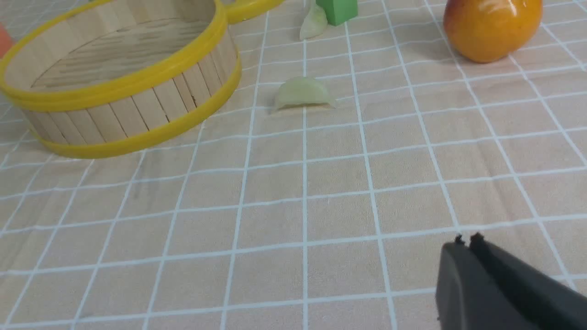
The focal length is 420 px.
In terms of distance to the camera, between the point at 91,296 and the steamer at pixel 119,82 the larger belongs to the steamer at pixel 119,82.
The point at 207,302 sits twenty-six centimetres from the camera.
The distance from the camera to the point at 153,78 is thirty-five centimetres.
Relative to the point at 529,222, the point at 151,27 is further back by twenty-four centimetres.
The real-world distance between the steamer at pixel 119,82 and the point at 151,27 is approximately nineteen centimetres.
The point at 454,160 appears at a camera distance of thirty-one centimetres.
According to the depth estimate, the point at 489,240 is twenty-five centimetres from the camera.
